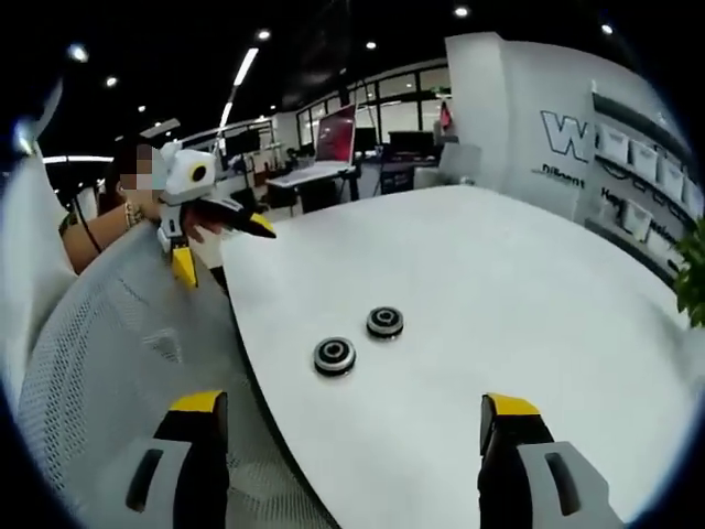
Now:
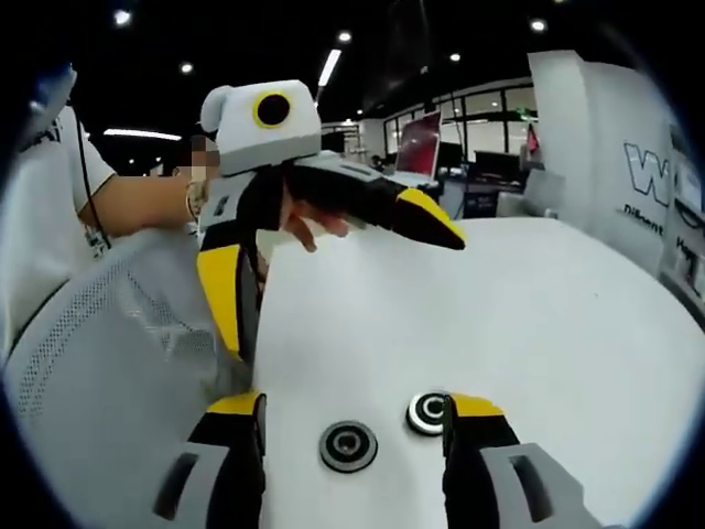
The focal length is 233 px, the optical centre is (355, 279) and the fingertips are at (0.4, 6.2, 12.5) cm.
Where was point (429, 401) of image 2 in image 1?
[380, 313]
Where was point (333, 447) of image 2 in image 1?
[324, 354]
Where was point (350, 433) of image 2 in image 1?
[335, 343]
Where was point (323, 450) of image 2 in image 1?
[316, 358]
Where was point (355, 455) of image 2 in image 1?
[341, 357]
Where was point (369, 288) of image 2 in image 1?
[311, 256]
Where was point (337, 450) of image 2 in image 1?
[327, 355]
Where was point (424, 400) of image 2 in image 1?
[377, 313]
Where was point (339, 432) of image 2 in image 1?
[326, 344]
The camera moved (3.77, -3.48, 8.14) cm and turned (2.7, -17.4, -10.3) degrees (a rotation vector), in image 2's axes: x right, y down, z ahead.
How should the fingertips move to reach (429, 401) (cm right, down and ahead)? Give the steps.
Same point in image 1: (380, 313)
Lens distortion: too large to triangulate
Depth by eye ≈ 15.9 cm
Right of the camera ≈ 5.8 cm
Down from the camera ≈ 9.6 cm
Offset = (right, down, depth) − fingertips = (5.8, 9.6, 15.9) − (0.4, 6.2, 12.5) = (5.4, 3.4, 3.4) cm
Would the fingertips close on that exact spot? no
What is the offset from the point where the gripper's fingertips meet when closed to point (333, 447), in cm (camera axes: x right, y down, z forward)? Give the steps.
Same point in image 1: (324, 354)
Lens distortion: too large to triangulate
Depth by eye ≈ 13.4 cm
Right of the camera ≈ -1.6 cm
Down from the camera ≈ 12.0 cm
Offset = (right, down, depth) − fingertips = (-1.6, 12.0, 13.4) − (0.4, 6.2, 12.5) = (-2.0, 5.8, 0.9) cm
Would the fingertips close on that exact spot? no
